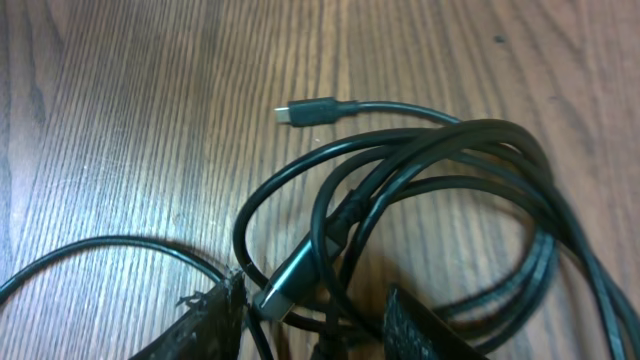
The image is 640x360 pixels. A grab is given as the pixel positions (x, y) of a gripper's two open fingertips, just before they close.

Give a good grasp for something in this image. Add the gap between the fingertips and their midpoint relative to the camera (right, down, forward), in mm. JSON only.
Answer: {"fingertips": [[252, 173], [307, 219]], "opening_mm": 31, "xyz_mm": [-16, 8, 135]}

